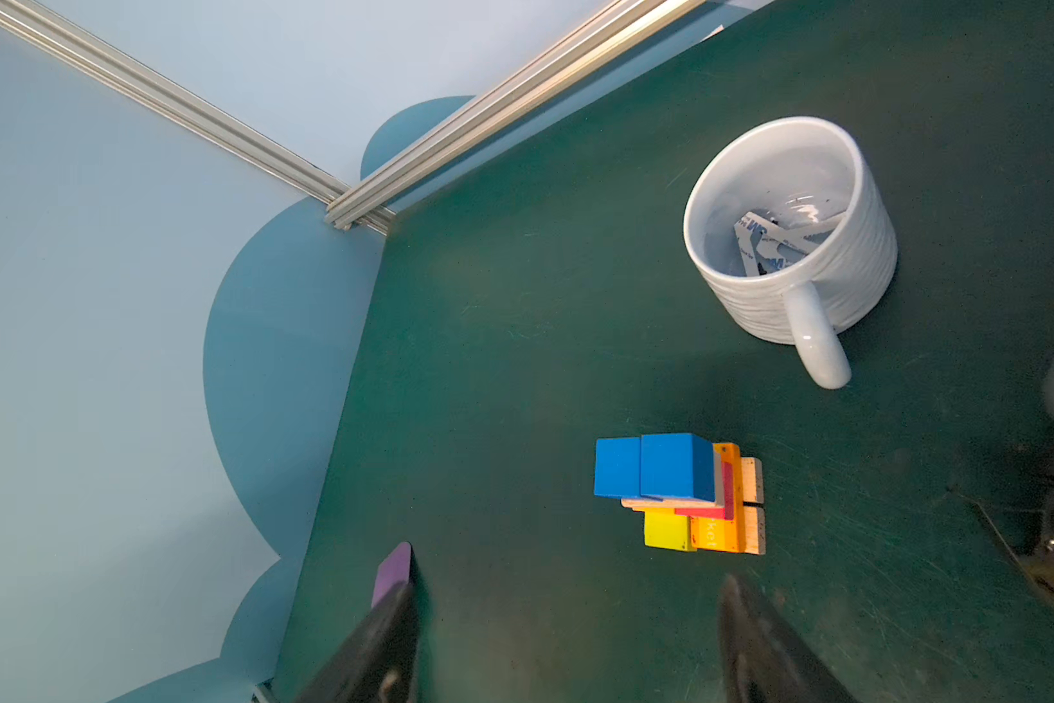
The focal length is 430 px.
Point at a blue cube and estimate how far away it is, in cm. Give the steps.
Location: (677, 456)
Edge pixels: (640, 467), (713, 467)
Apparent size = 713 − 640 = 73 px
Actual size ≈ 3.8 cm
Distance from the camera = focal length × actual size ÷ apparent size = 430 × 3.8 ÷ 73 = 22.4 cm
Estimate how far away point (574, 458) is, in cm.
37.1
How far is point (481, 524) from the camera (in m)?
0.423
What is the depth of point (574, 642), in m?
0.324
